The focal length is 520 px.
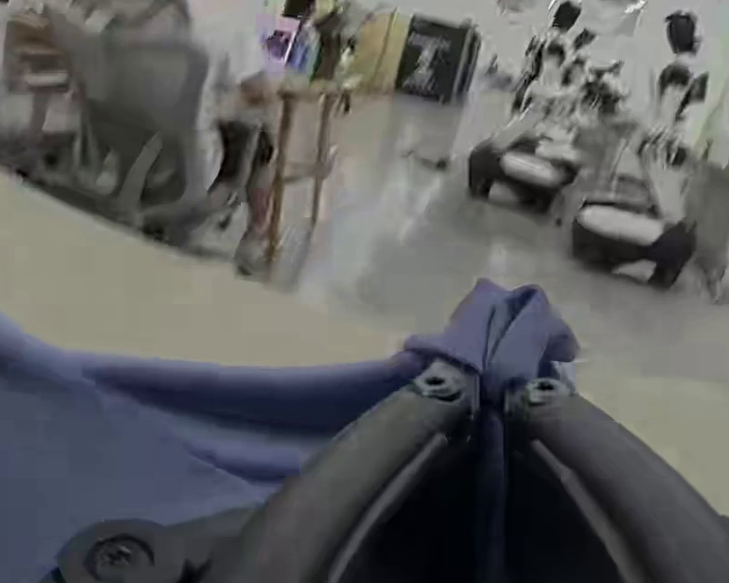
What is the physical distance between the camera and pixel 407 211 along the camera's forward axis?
10.339ft

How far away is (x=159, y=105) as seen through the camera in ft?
3.866

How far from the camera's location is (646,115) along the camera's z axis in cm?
230.0

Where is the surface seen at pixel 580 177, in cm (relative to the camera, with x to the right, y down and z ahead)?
(165.0, -83.8, 366.0)

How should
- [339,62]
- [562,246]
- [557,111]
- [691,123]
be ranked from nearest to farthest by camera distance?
[339,62]
[691,123]
[562,246]
[557,111]

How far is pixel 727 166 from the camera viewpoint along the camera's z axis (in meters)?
2.690

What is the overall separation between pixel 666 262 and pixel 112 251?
8.566ft

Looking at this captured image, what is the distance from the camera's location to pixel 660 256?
2499 mm

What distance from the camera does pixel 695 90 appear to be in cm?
215.9

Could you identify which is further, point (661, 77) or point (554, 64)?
point (554, 64)

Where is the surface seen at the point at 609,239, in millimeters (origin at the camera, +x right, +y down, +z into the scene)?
(1313, -241, 2582)

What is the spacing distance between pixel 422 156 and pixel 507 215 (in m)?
1.289

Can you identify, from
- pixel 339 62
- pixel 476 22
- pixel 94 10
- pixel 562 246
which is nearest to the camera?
pixel 94 10

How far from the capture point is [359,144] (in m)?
4.457

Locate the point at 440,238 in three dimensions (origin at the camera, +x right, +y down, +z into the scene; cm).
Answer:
(42.0, -29.3, 286.1)

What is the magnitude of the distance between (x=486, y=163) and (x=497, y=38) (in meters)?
3.912

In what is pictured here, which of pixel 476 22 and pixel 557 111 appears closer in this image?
pixel 557 111

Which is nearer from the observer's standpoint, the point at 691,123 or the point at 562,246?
the point at 691,123

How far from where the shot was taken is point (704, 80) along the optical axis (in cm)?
214.1

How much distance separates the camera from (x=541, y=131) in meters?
3.652

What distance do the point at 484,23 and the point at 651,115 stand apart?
488.3 cm

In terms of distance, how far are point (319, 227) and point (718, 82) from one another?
2690mm

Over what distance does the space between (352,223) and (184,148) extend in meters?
1.532
